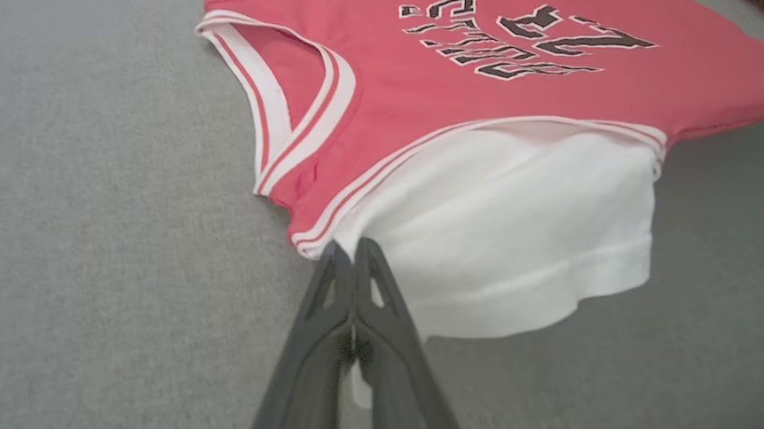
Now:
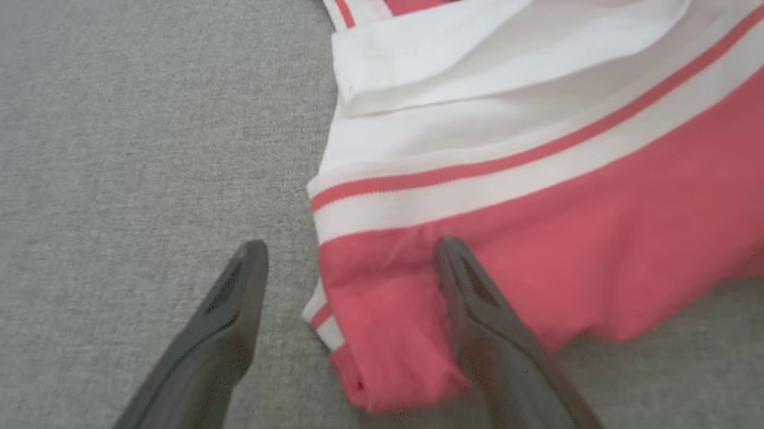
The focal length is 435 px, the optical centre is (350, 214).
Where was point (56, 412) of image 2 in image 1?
[144, 299]
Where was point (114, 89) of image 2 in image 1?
[100, 133]
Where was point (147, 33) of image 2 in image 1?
[106, 95]
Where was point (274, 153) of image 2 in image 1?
[225, 154]
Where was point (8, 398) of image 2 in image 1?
[109, 301]
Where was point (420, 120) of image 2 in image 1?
[303, 124]
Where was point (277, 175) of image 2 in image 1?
[231, 164]
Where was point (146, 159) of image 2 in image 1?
[144, 169]
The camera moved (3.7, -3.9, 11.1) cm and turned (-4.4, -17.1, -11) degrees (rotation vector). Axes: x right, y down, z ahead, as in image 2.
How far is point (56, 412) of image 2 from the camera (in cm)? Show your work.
Same point in image 1: (144, 299)
Lens distortion: too large to triangulate
Estimated depth ≈ 10.5 cm
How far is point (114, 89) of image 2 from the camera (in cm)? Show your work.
Same point in image 1: (100, 133)
Lens distortion: small
With the camera's turn undone = (100, 133) rotated by (4.4, 17.1, 11) degrees = (268, 78)
Disparity in x = 268 - 114 = 154 px
Pixels from centre = 268 - 350 = -82 px
Depth = (focal length × move right - pixels from centre × move ahead) / disparity = (435 × 3.7 - (-82) × 11.1) / 154 = (1609.5 - (-910.2)) / 154 = 2519.7 / 154 = 16.4 cm
